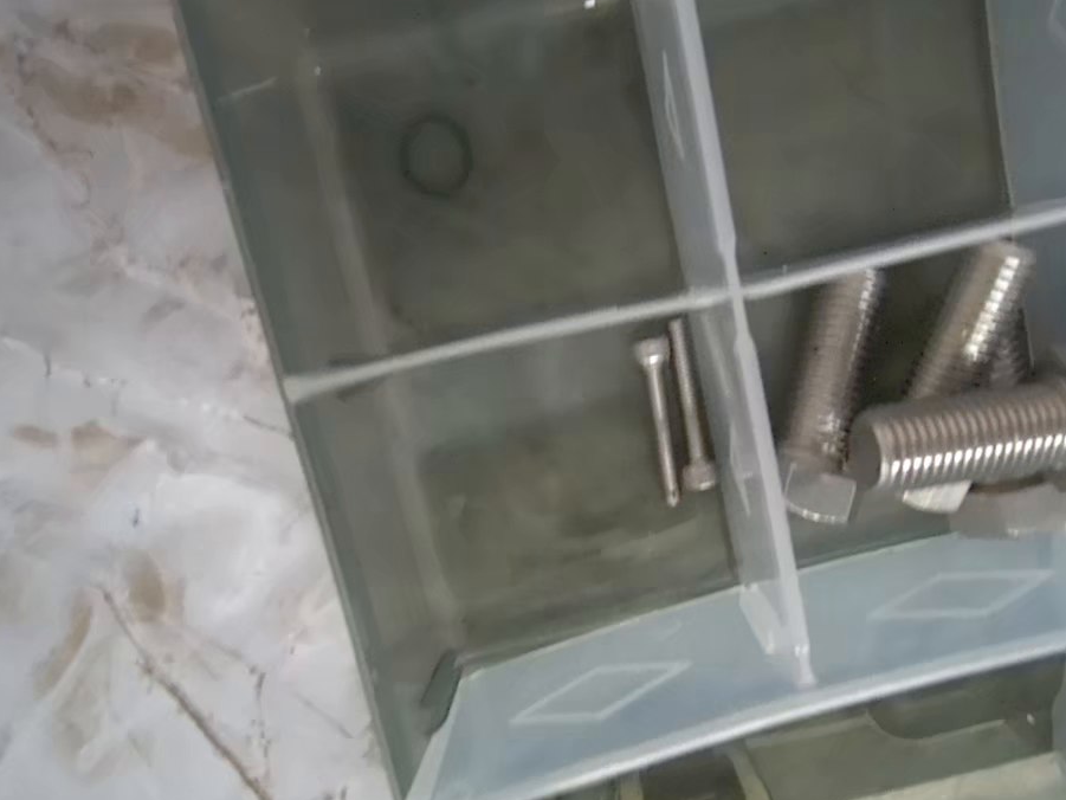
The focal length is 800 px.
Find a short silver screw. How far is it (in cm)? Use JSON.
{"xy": [821, 492], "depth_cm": 16.1}
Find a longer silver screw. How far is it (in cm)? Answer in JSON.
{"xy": [979, 324], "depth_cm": 15.2}
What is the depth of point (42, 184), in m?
0.17
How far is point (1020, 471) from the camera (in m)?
0.15
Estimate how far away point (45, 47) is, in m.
0.17
